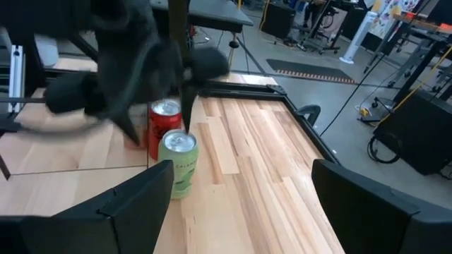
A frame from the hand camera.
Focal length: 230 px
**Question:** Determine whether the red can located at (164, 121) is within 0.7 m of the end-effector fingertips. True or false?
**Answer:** true

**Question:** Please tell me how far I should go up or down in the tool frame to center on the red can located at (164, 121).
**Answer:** 0.079 m down

